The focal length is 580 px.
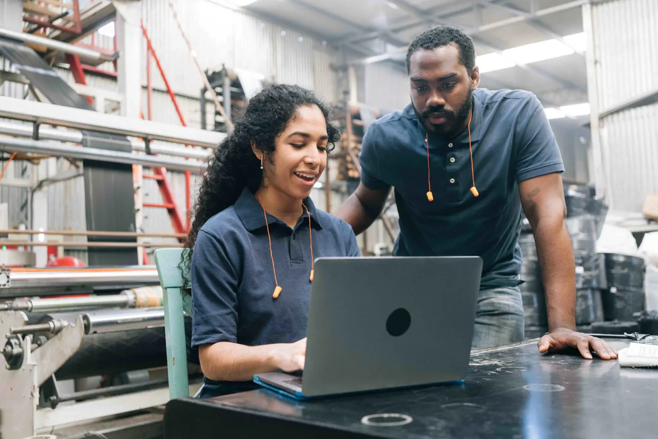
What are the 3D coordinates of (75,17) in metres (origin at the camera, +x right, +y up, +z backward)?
(-1.93, 1.53, -4.43)

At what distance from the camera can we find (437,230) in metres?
1.91

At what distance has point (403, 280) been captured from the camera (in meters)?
0.84

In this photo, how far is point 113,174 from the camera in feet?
11.2

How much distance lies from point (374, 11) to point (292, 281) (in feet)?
25.3

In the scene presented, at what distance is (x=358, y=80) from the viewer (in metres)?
9.77

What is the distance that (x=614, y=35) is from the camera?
243 inches

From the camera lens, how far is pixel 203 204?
1528 millimetres

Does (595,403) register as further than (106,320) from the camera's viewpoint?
No

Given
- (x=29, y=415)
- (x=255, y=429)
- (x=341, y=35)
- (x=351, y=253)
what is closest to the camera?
(x=255, y=429)

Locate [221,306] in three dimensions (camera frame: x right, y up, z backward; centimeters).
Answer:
(-22, -18, -120)

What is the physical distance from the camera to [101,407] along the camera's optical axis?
2.39 m

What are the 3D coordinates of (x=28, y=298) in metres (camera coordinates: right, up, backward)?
(-1.44, -0.38, -2.78)

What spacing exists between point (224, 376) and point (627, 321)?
12.5 feet

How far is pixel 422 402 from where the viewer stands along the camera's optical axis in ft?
2.67

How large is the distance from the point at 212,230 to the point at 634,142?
5.59 m

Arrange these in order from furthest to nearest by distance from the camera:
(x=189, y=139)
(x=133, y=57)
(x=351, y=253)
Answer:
(x=133, y=57) → (x=189, y=139) → (x=351, y=253)

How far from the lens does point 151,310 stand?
105 inches

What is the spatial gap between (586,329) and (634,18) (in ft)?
12.6

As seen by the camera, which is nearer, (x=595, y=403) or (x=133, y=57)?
(x=595, y=403)

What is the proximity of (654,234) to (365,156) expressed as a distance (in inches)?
141

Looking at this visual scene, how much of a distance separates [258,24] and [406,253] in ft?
24.1

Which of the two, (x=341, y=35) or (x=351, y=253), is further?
(x=341, y=35)
